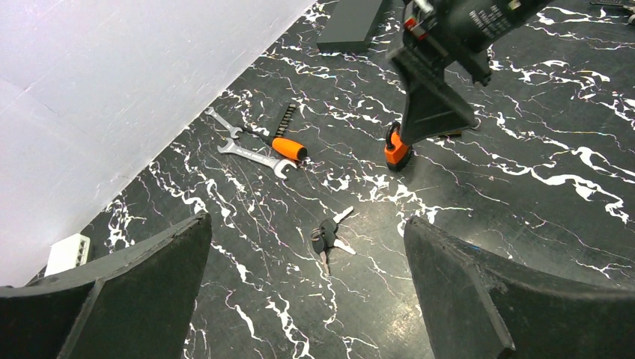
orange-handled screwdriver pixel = (288, 146)
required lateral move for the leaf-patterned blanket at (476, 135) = no leaf-patterned blanket visible
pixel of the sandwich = not in the image
